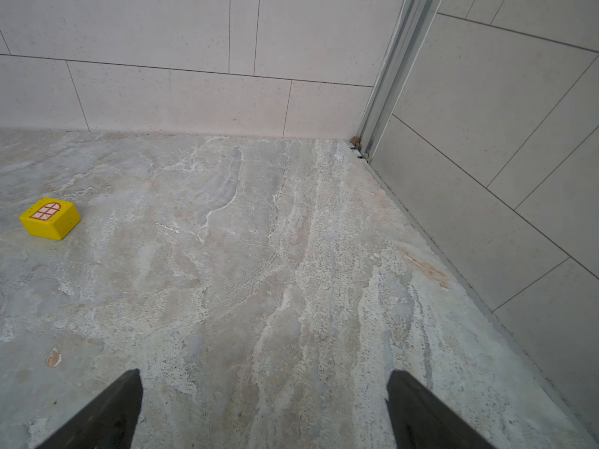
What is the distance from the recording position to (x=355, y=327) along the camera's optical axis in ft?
0.68

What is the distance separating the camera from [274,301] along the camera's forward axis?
20.8cm

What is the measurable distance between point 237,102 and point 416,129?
27.9 cm

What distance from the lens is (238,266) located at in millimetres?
223

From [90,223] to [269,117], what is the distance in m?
0.31

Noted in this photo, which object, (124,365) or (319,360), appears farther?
(319,360)

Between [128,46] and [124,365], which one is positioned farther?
[128,46]

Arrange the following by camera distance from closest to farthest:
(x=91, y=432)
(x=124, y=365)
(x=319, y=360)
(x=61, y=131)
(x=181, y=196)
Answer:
(x=91, y=432) < (x=124, y=365) < (x=319, y=360) < (x=181, y=196) < (x=61, y=131)

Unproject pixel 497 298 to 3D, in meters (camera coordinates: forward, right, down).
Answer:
(0.311, 0.216, 0.078)

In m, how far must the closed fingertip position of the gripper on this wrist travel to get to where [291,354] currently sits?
0.10

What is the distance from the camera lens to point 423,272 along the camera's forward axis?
0.893ft

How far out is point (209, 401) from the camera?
145 millimetres

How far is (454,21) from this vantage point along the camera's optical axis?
0.37m

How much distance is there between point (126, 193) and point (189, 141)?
0.14 m

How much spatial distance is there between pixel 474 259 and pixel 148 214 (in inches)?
14.94

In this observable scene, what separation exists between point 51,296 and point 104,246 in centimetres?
5.4

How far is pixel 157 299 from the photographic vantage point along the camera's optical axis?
18.3cm

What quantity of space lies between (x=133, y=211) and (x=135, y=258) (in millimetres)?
63

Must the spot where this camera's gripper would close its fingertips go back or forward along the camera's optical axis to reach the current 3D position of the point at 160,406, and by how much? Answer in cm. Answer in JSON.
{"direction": "forward", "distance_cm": 4.6}

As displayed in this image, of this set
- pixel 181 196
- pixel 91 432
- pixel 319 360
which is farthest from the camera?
pixel 181 196

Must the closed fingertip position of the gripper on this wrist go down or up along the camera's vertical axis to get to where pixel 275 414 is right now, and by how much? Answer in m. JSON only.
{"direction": "down", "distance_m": 0.054}

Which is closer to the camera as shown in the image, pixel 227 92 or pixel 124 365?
pixel 124 365

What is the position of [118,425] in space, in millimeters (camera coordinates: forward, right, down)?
(69, -57, 60)

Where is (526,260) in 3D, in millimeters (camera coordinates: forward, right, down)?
(288, 223, 35)

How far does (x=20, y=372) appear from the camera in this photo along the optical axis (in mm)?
127

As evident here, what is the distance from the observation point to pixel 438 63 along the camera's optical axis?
15.23 inches

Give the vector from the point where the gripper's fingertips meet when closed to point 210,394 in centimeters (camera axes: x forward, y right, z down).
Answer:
(5.8, -4.1, 4.4)
